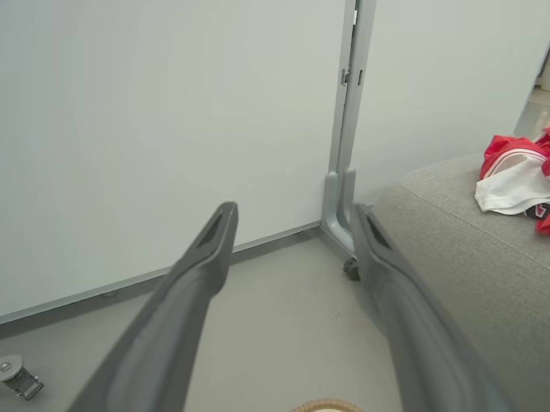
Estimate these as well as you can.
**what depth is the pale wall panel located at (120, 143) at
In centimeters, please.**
50.8 cm.

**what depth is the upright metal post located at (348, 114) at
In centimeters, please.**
71.8 cm.

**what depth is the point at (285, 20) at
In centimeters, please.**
53.4 cm.

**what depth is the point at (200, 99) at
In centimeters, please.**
53.5 cm.

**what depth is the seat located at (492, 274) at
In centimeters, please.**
37.2 cm.

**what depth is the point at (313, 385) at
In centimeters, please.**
52.3 cm.

